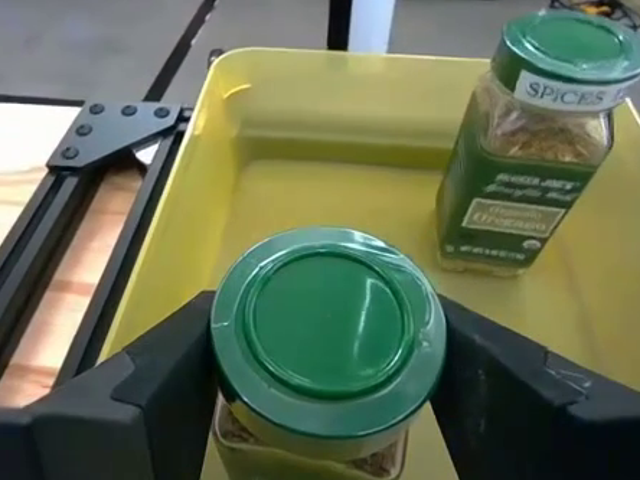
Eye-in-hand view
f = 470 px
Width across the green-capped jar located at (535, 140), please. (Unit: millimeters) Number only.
48
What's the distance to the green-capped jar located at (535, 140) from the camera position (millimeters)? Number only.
155
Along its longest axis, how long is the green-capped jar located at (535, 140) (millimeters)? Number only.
107
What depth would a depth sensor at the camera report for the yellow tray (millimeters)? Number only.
258
